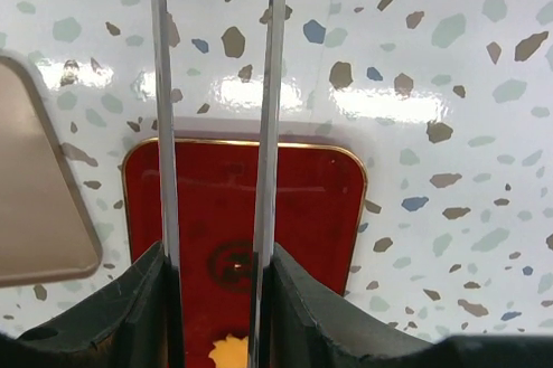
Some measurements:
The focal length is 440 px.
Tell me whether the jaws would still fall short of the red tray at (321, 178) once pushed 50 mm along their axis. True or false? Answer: True.
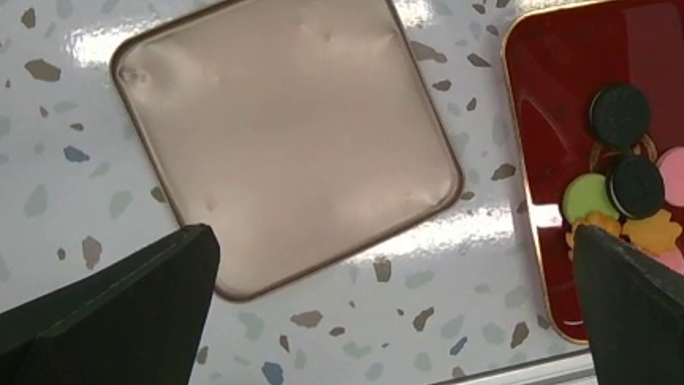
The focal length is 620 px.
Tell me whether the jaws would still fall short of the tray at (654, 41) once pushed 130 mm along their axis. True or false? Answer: True.
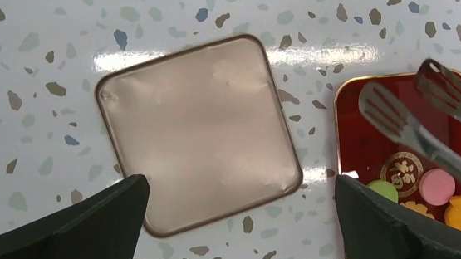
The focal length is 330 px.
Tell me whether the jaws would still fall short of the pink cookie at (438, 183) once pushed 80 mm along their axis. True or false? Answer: True.
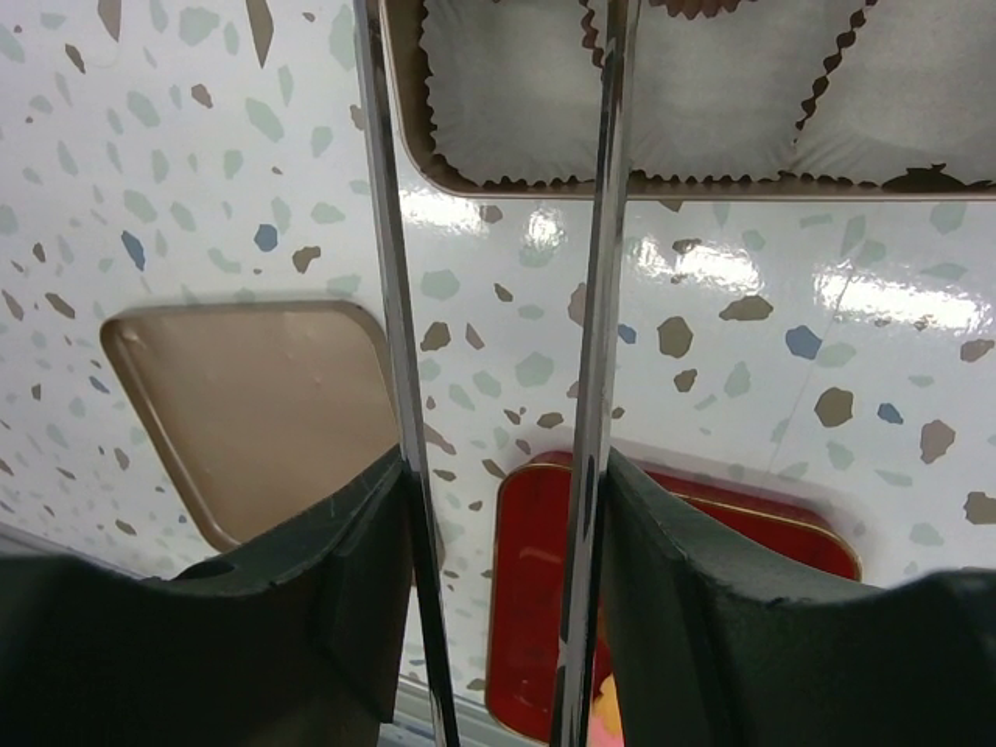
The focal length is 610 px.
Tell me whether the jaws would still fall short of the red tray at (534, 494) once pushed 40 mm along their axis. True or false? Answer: True.
